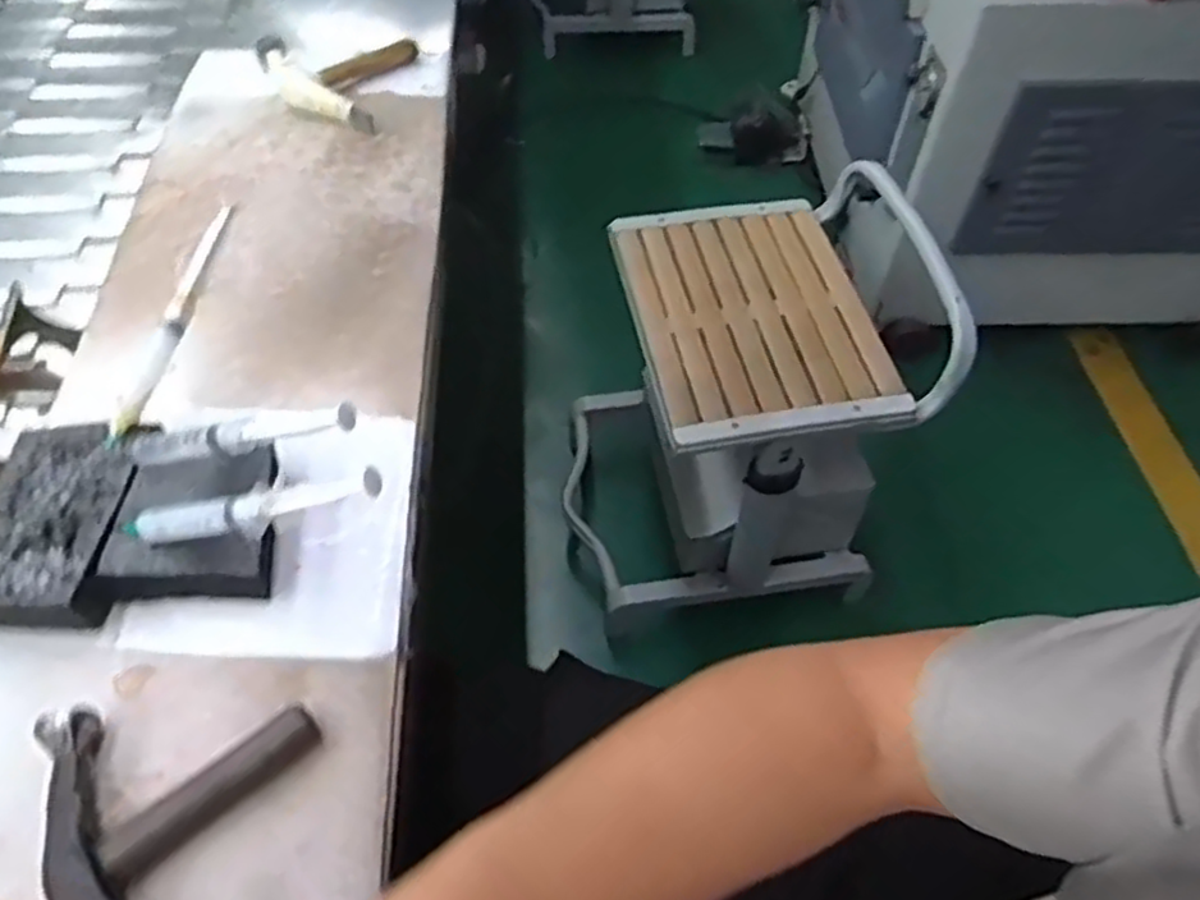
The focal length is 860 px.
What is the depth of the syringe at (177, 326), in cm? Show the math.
Endpoints: (231, 205), (113, 444)
Real span ~ 16.8 cm
Apparent span = sqrt((231 - 113)**2 + (444 - 205)**2) = 267 px
Depth = focal length * real span / apparent span = 860 * 16.8 / 267 = 54.1 cm
